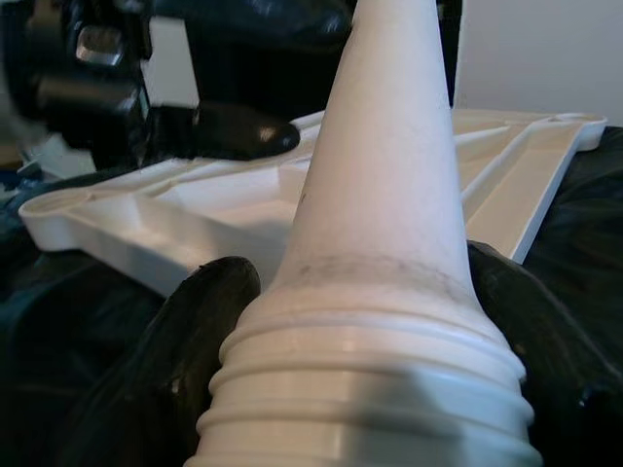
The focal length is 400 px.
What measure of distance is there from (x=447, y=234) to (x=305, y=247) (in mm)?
26

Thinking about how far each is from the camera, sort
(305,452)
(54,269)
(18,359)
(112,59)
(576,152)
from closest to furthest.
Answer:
(305,452), (112,59), (18,359), (54,269), (576,152)

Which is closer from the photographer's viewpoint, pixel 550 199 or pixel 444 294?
pixel 444 294

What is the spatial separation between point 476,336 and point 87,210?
291mm

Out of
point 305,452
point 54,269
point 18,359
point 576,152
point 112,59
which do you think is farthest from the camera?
point 576,152

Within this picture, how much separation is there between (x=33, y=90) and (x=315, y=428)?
0.417 feet

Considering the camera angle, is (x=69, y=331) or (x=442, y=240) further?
(x=69, y=331)

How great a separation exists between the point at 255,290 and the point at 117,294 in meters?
0.182

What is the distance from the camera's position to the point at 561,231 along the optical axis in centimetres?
27.5

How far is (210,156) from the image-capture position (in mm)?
149

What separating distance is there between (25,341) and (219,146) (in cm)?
14.5

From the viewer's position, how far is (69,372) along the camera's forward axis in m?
0.172

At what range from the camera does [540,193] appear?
0.283 m

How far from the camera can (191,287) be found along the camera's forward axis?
75mm

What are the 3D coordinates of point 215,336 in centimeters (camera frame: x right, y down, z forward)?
(-1.6, 1.8, 6.6)

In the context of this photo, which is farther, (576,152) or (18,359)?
(576,152)

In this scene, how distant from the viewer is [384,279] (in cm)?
5.9

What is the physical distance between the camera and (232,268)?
0.082m

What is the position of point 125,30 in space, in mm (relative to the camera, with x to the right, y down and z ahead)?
(-59, -62, 124)

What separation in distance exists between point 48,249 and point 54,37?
0.216m

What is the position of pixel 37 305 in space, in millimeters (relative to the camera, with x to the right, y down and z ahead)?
(-155, 44, 222)

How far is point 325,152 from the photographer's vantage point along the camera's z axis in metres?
0.087

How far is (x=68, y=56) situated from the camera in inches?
4.59
